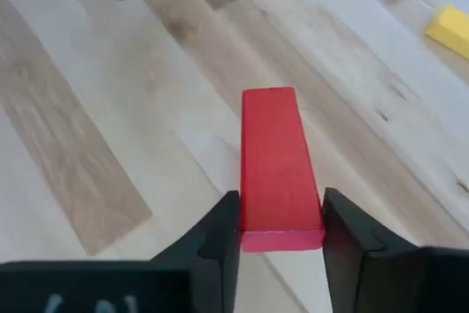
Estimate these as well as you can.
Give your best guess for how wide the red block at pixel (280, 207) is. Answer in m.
Approximately 0.026 m

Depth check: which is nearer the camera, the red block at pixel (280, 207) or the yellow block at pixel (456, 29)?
The red block

